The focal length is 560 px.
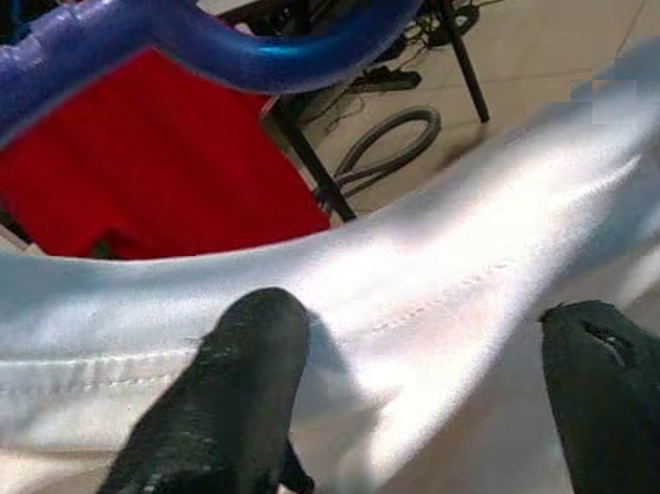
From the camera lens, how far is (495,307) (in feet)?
0.342

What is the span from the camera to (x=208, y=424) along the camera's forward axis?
65mm

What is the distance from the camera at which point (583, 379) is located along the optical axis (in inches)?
3.15

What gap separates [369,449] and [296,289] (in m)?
0.035

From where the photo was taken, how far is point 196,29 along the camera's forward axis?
7.9 centimetres

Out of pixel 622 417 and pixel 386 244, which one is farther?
pixel 386 244

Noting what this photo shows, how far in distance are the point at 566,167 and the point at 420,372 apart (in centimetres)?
5.1

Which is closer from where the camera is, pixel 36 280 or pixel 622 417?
pixel 622 417

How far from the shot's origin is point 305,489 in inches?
4.13

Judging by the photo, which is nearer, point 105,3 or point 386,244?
point 105,3

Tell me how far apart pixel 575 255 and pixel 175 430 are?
0.269 ft

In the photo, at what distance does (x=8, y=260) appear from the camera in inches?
4.30

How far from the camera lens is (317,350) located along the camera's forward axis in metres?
0.107

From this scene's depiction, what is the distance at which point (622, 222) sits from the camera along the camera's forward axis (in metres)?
0.113

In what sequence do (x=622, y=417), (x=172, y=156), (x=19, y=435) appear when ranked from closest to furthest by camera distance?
1. (x=622, y=417)
2. (x=19, y=435)
3. (x=172, y=156)

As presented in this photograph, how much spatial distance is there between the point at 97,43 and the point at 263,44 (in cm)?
2.2

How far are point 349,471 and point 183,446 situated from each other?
56 mm

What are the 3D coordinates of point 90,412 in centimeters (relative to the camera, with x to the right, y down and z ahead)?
(-4.4, 3.1, 10.4)

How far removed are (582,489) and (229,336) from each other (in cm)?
5.7

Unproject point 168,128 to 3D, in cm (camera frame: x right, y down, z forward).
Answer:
(-24.0, -17.6, 86.7)

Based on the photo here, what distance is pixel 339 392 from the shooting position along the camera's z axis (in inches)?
4.16

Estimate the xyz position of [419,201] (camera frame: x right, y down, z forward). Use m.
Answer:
(0.020, -0.010, 0.122)

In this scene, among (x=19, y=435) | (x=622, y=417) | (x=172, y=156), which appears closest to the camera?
(x=622, y=417)
